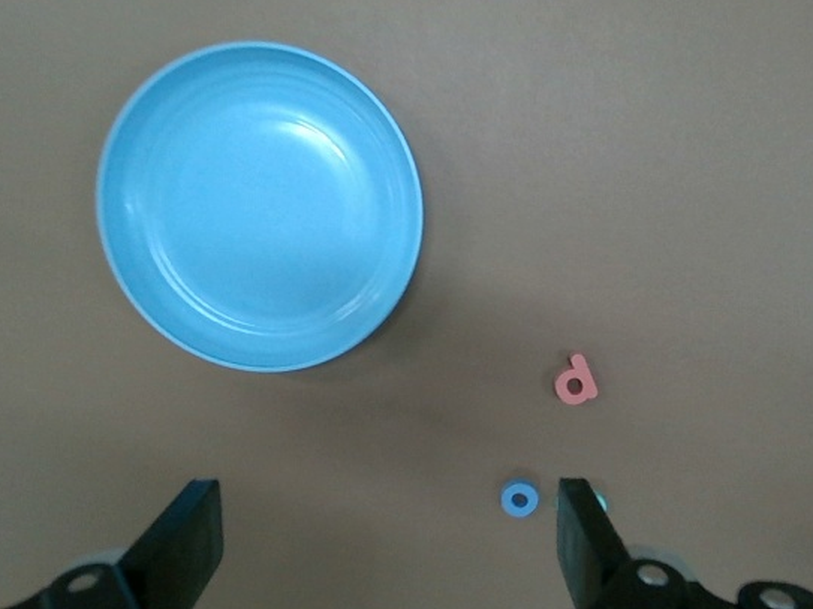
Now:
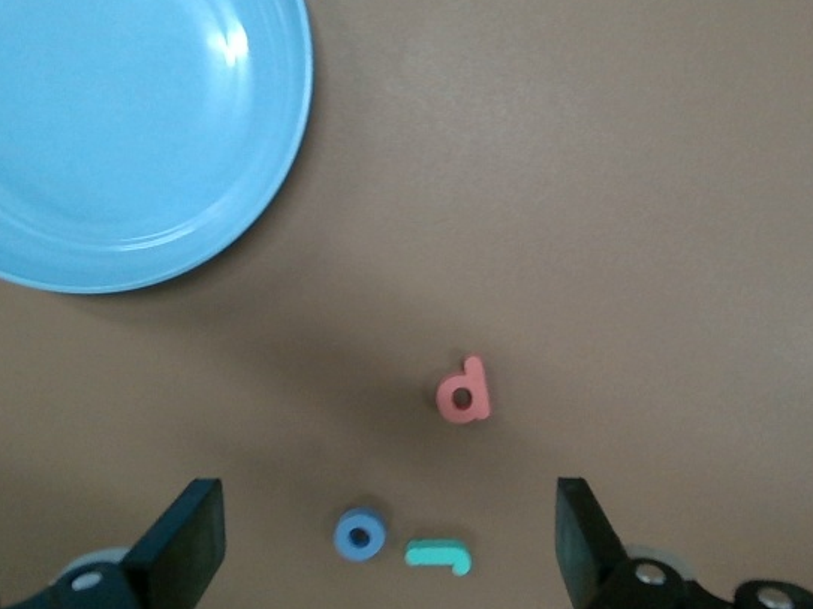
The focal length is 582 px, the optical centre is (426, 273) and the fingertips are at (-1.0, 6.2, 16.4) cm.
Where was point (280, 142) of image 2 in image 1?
[404, 231]
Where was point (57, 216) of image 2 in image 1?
[263, 317]
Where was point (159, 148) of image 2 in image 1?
[320, 256]
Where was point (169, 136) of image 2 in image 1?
[325, 248]
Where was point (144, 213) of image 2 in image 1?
[321, 302]
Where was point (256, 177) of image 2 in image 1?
[394, 262]
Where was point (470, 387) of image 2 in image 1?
[579, 377]
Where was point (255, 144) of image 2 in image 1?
[387, 238]
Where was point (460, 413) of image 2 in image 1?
[575, 397]
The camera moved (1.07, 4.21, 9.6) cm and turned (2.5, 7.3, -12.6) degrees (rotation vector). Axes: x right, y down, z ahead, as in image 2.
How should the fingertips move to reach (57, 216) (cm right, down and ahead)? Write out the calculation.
In image 1: (263, 317)
Lens distortion: small
Without the rotation = (263, 317) rotated by (-2.5, -7.3, 12.6) degrees = (171, 298)
Shift in x = 171 - 57 = 114 px
Pixels from centre = 171 - 426 = -255 px
Depth = (focal length · move right - pixels from centre · move ahead) / shift = (582 · 1.07 - (-255) · 9.6) / 114 = (622.74 - (-2448)) / 114 = 3070.74 / 114 = 26.9 cm
Right of the camera ≈ -17.3 cm
Down from the camera ≈ -2.7 cm
Offset = (right, down, depth) - fingertips = (-17.3, -2.7, 26.9) - (-1.0, 6.2, 16.4) = (-16.3, -8.9, 10.5) cm
Would the fingertips close on that exact spot? no
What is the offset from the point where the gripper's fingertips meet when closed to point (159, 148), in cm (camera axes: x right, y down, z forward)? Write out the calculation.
In image 1: (320, 256)
Lens distortion: small
Without the rotation = (320, 256) rotated by (-2.5, -7.3, 12.6) degrees = (246, 249)
Shift in y = 249 - 148 = 101 px
Pixels from centre = 249 - 273 = -24 px
Depth = (focal length · move down - pixels from centre · move ahead) / shift = (582 · 4.21 - (-24) · 9.6) / 101 = (2450.22 - (-230.4)) / 101 = 2680.62 / 101 = 26.5 cm
Right of the camera = (x - centre x) · depth / focal length = (159 - 426) · 26.5 / 582 = -12.2 cm
Down from the camera = (y - centre y) · depth / focal length = (148 - 273) · 26.5 / 582 = -5.7 cm
Offset = (right, down, depth) - fingertips = (-12.2, -5.7, 26.5) - (-1.0, 6.2, 16.4) = (-11.2, -11.9, 10.1) cm
Would the fingertips close on that exact spot? no
